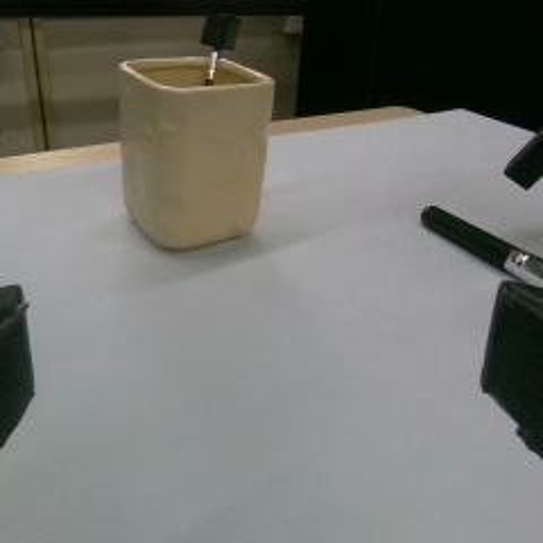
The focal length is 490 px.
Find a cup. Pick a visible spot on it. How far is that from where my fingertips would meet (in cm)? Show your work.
Where the fingertips would meet: pixel (250, 303), depth ≈ 11.4 cm
Cup: pixel (193, 125), depth ≈ 28.1 cm
Ahead = object depth - fingertip depth = 28.1 - 11.4 = 16.7 cm
Right of the fingertips ≈ -1.8 cm
Down from the fingertips ≈ -9.1 cm
Total distance = √(ahead² + right² + down²) = √(16.7² + (-1.8)² + (-9.1)²) = 19.1 cm
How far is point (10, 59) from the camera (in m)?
1.33
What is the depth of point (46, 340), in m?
0.25
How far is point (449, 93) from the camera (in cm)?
124.0
